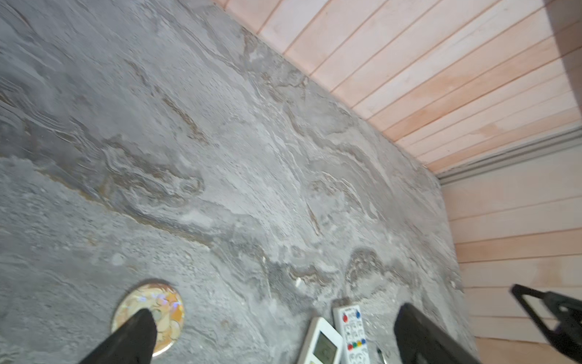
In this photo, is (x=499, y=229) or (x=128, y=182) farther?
(x=499, y=229)

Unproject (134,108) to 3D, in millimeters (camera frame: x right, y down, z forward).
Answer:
(-173, -76, 257)

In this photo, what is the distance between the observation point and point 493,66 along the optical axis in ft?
1.769

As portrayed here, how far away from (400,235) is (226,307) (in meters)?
0.436

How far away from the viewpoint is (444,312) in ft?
1.957

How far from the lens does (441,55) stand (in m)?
0.518

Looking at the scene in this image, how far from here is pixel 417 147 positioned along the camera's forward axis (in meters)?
0.774

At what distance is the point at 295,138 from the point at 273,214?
13.8cm

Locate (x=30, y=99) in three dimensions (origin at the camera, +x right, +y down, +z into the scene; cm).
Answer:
(-23.0, -6.9, 20.0)

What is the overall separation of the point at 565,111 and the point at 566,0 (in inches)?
12.60

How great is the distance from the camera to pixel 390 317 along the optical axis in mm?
453

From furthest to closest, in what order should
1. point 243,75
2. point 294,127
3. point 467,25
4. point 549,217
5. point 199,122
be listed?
point 549,217 > point 467,25 > point 294,127 > point 243,75 > point 199,122

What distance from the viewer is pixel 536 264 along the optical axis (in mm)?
682

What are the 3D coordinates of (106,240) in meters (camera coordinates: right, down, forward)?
(-0.166, 0.049, 0.208)

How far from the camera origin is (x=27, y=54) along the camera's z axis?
0.679 feet

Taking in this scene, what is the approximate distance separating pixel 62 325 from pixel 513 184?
1.012 meters

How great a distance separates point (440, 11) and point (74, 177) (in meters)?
0.583

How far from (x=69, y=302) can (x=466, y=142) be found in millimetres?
909

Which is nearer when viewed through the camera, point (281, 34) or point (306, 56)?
point (281, 34)

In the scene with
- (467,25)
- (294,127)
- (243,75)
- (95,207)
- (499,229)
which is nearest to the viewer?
(95,207)

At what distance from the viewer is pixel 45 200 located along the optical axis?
0.618 ft

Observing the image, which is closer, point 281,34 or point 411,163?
point 281,34

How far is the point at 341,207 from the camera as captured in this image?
45.0cm
